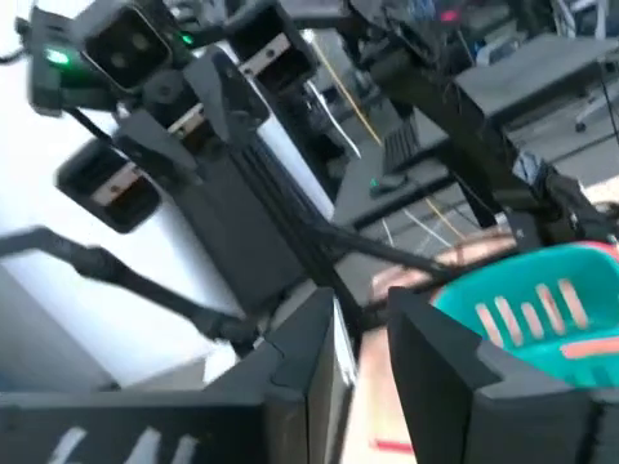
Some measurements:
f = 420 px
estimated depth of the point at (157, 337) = 3.29 metres
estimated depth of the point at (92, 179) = 0.25 metres
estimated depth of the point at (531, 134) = 3.25 metres
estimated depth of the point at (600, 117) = 2.80 metres
